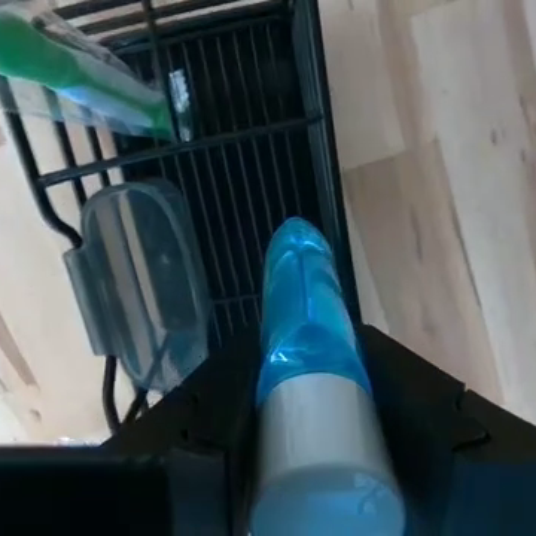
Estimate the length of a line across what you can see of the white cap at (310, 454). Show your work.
Real span: about 1.8 cm
Edges: (261, 454), (386, 454)
Span in the image = 386 - 261 = 125 px
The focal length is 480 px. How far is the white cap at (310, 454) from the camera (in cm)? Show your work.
Depth = focal length * real span / span in the image = 480 * 1.8 / 125 = 6.9 cm
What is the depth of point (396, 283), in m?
0.222
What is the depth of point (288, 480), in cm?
6.5
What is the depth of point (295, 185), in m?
0.202
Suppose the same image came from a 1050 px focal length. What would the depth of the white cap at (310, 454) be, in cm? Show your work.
Depth = focal length * real span / span in the image = 1050 * 1.8 / 125 = 15.1 cm
